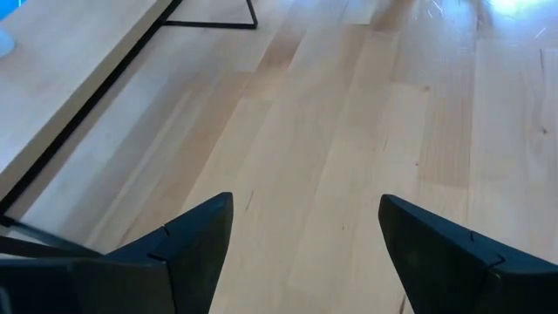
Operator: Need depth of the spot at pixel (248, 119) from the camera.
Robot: around 37.0 centimetres
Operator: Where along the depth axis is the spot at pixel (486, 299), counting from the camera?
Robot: around 5.8 centimetres
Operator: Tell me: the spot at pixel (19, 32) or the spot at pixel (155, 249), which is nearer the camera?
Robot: the spot at pixel (155, 249)
